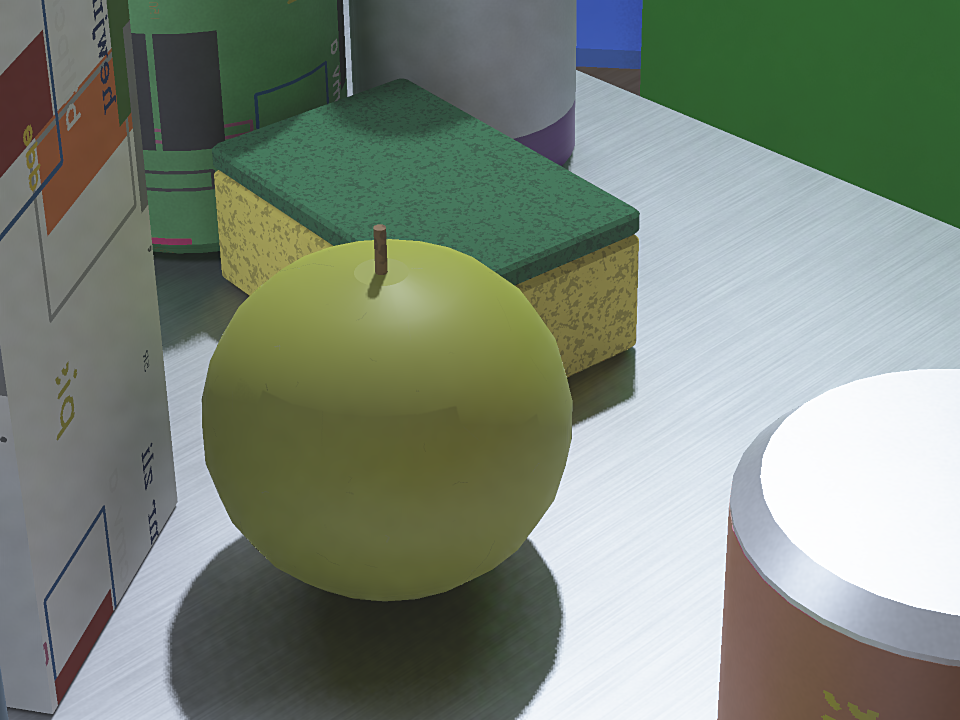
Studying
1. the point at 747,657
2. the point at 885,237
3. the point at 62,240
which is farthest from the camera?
the point at 885,237

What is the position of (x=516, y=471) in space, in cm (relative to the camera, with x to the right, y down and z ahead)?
(0.7, 2.2, 47.2)

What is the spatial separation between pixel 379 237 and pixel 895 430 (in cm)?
15.8

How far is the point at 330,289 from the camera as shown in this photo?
47.6 cm

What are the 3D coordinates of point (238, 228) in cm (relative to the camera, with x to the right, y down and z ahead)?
(-6.0, -3.3, 59.6)

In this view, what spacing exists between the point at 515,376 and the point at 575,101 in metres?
0.238

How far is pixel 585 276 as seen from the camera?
0.560 m

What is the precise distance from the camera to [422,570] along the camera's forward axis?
475 millimetres

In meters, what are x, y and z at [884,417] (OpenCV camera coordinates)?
(0.058, 0.008, 0.343)

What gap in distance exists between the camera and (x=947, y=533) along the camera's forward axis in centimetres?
32.0

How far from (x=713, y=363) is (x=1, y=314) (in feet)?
0.682

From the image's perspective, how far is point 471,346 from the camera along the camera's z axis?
468 millimetres

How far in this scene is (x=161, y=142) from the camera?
0.602m

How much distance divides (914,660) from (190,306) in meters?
0.328

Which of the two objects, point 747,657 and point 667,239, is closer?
point 747,657

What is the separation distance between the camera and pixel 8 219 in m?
0.424

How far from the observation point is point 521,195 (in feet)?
1.871

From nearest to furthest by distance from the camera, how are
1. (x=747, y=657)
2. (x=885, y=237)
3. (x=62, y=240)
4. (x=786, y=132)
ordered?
(x=747, y=657), (x=62, y=240), (x=885, y=237), (x=786, y=132)

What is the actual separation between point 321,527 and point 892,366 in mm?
172

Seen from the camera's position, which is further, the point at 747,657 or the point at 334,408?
the point at 334,408

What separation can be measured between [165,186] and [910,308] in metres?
0.189

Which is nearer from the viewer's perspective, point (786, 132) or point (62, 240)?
point (62, 240)

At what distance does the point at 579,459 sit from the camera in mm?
546
